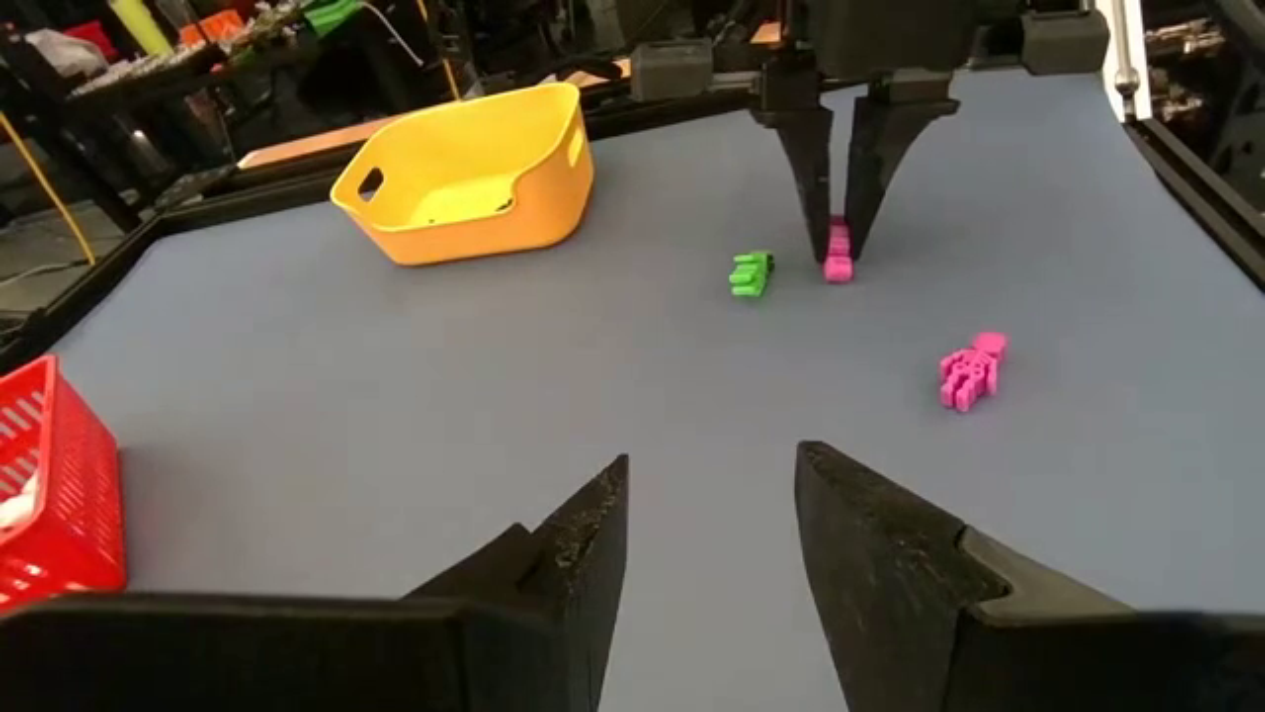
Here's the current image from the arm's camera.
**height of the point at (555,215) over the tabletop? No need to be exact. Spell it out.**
Two centimetres.

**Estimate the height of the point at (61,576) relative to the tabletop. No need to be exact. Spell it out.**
Three centimetres.

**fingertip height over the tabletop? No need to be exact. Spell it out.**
Eleven centimetres.

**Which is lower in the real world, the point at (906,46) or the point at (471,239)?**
The point at (471,239).

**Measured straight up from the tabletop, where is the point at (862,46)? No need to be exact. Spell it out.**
Eleven centimetres.

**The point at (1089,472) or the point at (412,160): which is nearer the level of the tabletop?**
The point at (1089,472).

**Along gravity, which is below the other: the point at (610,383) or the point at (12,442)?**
The point at (610,383).

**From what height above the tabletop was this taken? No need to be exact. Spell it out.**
Twenty centimetres.

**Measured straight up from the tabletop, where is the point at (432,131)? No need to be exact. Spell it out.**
Five centimetres.

